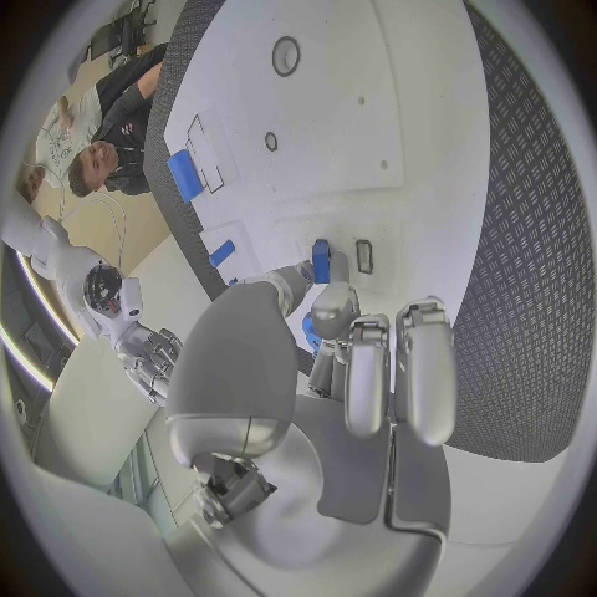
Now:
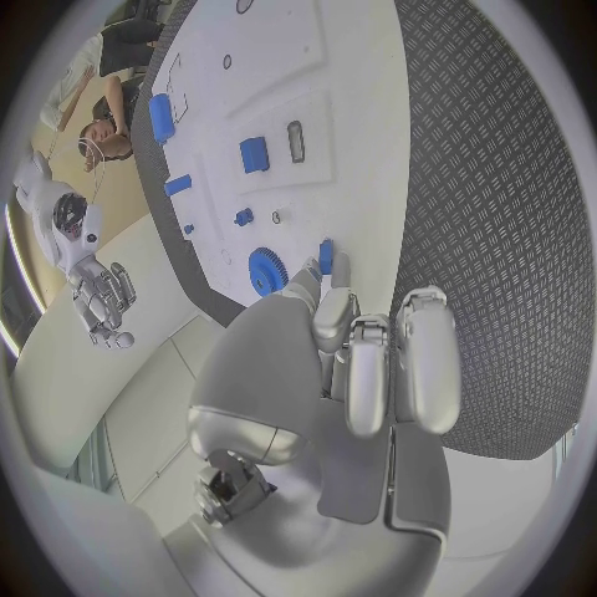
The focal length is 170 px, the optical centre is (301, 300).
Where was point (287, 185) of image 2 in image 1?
[351, 285]
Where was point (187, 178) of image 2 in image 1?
[229, 244]
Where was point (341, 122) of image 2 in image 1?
[414, 252]
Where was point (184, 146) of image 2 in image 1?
[218, 206]
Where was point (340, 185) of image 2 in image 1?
[403, 299]
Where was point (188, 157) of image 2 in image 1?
[225, 218]
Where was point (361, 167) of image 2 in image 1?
[425, 292]
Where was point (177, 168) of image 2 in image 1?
[211, 222]
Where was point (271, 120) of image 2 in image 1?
[335, 224]
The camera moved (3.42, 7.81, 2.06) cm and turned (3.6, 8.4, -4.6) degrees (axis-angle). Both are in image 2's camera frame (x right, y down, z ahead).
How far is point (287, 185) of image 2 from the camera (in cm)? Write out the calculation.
Match in image 1: (351, 285)
Lens distortion: too large to triangulate
Depth ≈ 13.0 cm
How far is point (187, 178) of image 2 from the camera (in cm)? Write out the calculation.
Match in image 1: (229, 244)
Lens distortion: too large to triangulate
Depth ≈ 18.3 cm
